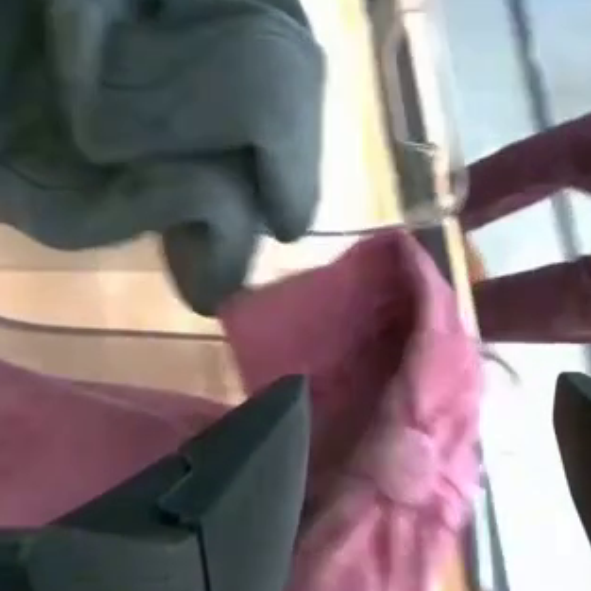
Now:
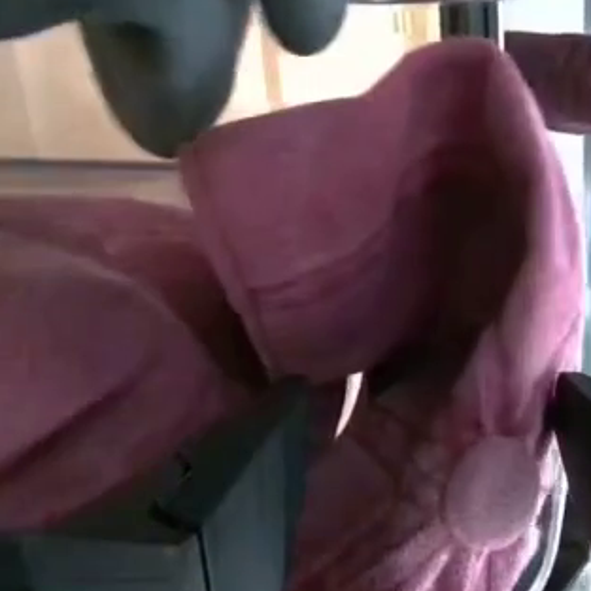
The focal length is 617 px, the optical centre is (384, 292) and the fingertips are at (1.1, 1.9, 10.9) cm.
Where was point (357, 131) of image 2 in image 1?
[326, 284]
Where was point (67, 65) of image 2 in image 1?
[140, 306]
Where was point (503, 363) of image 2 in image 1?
[407, 387]
